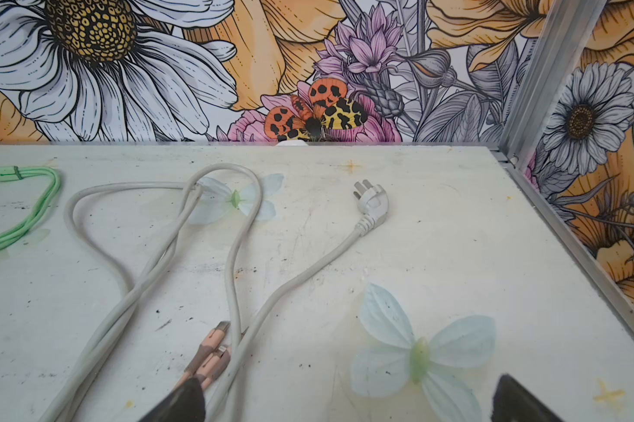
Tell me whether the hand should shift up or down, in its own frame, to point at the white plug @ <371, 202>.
down

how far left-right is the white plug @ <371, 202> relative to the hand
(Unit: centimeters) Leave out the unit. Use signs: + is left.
-2.6

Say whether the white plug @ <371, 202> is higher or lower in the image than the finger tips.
higher

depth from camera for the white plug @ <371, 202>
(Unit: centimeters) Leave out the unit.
28.8

